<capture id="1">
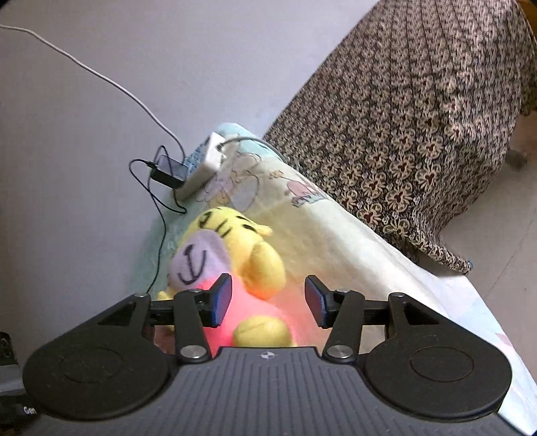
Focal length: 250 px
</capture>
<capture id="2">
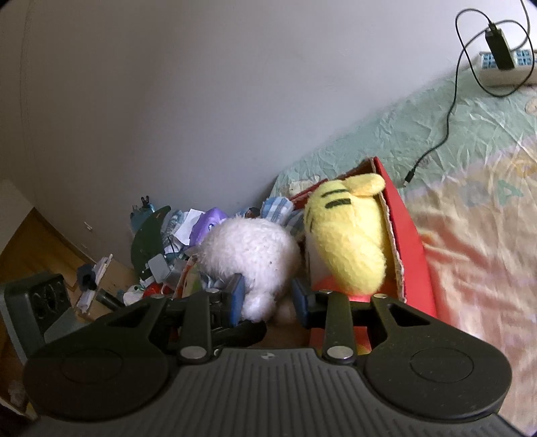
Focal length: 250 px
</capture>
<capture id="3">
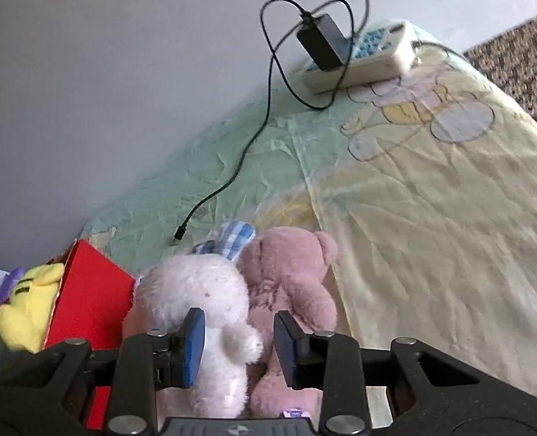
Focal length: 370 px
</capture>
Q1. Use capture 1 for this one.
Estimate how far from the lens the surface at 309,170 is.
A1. 17.0 inches.

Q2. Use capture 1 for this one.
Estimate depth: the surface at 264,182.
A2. 12.2 inches.

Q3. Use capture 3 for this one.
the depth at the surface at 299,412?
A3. 7.5 inches.

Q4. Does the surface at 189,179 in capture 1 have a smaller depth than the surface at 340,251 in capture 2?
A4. Nope.

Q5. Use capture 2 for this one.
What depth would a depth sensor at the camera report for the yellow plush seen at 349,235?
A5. 5.2 inches.

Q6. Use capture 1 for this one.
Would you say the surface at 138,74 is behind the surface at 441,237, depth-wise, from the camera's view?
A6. Yep.

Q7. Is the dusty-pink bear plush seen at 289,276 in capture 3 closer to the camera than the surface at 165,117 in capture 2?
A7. Yep.

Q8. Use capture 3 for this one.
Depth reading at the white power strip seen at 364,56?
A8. 16.5 inches.

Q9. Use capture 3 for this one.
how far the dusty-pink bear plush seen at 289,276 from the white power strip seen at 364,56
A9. 12.0 inches.

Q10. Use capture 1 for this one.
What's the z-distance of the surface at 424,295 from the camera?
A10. 5.7 inches.

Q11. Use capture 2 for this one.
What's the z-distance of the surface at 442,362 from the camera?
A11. 1.7 inches.

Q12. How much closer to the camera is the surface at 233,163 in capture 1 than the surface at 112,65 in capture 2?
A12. 6.1 inches.

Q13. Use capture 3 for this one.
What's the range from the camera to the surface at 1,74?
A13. 20.5 inches.

